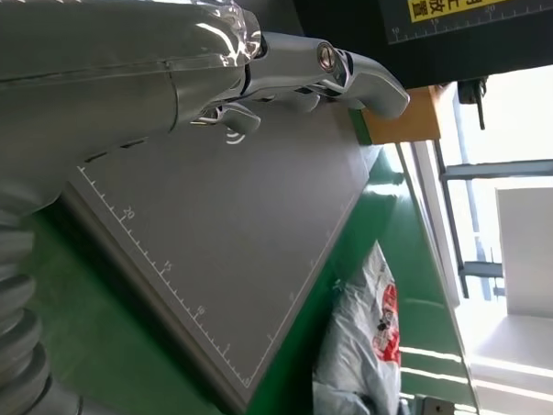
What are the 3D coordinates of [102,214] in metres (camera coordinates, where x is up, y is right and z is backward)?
(-0.004, -0.102, -0.239)

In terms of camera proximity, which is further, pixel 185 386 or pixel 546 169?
pixel 546 169

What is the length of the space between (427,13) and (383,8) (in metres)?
0.041

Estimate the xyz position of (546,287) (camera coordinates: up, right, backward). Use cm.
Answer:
(-58.4, 195.7, -271.3)

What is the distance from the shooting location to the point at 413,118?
1.877 feet

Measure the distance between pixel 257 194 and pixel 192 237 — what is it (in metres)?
0.086

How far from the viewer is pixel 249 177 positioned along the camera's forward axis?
355 mm

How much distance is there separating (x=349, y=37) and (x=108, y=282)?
1.050 feet

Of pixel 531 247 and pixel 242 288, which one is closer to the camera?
pixel 242 288

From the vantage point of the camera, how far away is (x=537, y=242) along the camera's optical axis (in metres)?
2.589

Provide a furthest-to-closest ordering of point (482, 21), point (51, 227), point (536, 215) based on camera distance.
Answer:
point (536, 215) → point (482, 21) → point (51, 227)

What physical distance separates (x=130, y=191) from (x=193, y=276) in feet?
0.260

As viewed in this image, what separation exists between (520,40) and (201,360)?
376 mm

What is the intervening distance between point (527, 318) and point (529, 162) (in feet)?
4.025

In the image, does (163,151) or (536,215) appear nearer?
(163,151)

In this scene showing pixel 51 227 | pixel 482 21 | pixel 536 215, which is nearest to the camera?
pixel 51 227

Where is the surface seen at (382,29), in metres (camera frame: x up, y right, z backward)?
(0.174, 0.105, -0.380)

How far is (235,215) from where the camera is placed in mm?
336

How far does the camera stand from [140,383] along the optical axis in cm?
28.0

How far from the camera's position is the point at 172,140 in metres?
0.286

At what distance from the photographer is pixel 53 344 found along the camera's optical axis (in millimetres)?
237

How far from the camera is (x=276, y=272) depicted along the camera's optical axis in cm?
37.9

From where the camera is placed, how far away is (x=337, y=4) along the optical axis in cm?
38.6
